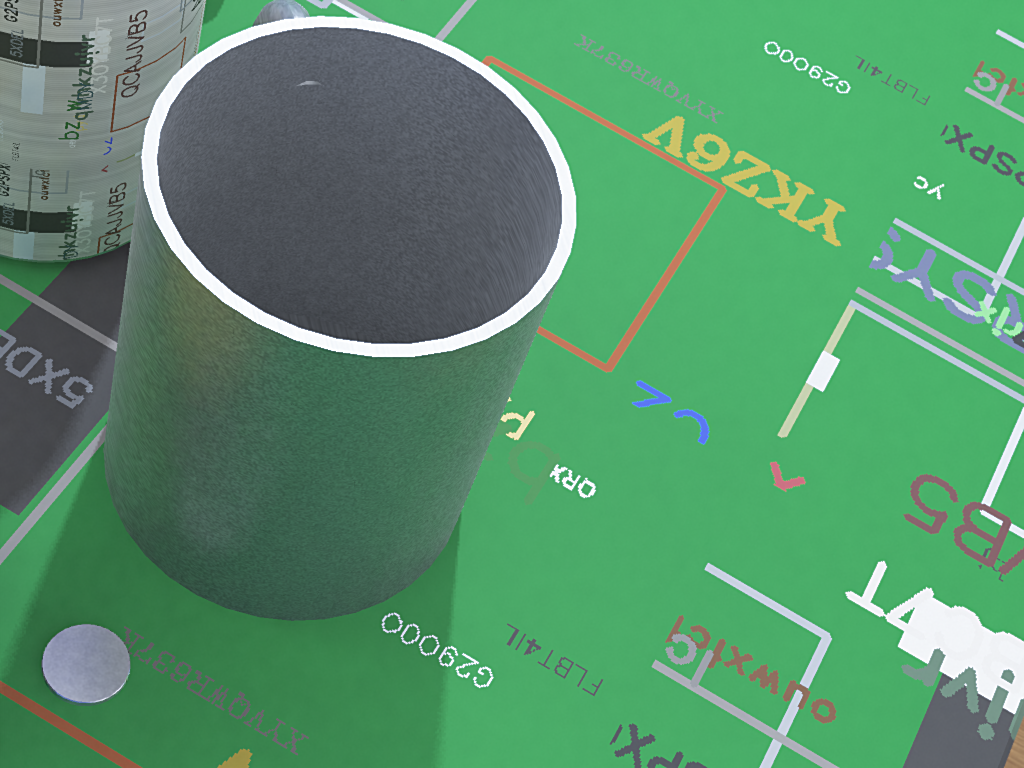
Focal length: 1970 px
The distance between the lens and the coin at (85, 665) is 45.2 centimeters.
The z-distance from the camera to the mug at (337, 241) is 49.4 centimeters.
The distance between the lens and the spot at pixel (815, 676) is 49.9 centimeters.
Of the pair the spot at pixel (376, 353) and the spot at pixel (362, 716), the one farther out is the spot at pixel (362, 716).
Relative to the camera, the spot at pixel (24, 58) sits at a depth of 44.9 centimeters.
